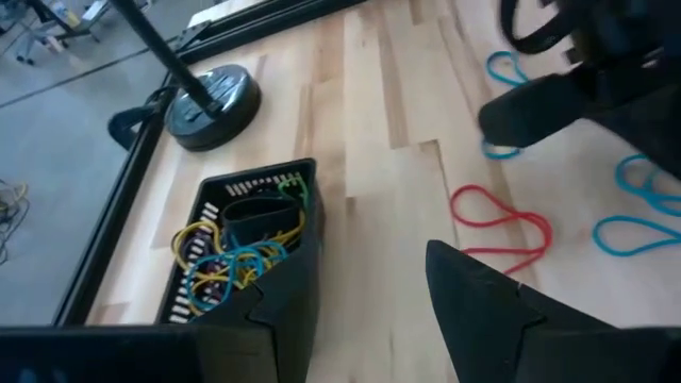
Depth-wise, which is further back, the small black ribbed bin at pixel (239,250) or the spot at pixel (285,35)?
spot at pixel (285,35)
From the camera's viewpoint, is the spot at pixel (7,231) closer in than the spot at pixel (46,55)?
yes
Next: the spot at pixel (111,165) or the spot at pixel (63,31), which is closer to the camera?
spot at pixel (111,165)
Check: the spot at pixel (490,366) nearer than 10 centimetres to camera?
yes
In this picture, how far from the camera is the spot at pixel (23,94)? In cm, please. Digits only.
322
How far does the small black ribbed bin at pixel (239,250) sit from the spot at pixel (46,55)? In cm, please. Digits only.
479
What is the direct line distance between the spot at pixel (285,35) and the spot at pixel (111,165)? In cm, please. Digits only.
208
